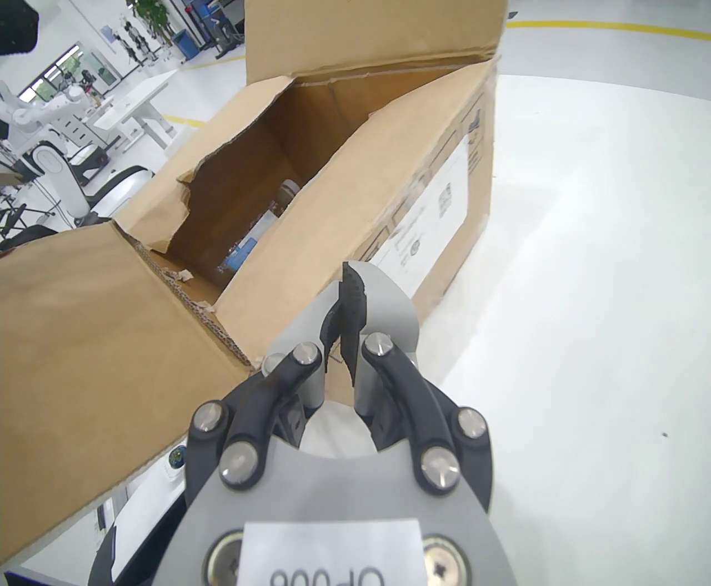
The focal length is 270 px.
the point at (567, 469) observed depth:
16.9 cm
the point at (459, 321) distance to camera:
25.0 cm
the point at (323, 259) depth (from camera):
14.2 cm
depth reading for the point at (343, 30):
22.2 cm
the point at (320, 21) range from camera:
23.6 cm
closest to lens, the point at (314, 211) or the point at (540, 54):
the point at (314, 211)
